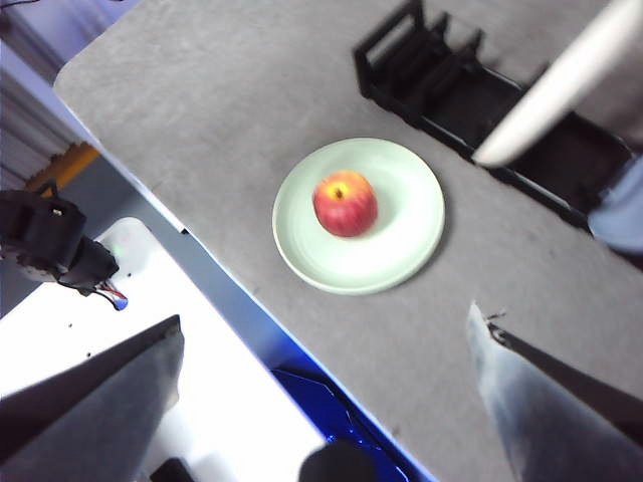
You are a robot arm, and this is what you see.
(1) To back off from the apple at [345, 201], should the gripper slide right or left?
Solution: Left
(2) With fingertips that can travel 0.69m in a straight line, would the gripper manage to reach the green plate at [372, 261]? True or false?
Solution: True
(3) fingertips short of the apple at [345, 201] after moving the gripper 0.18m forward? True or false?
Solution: True
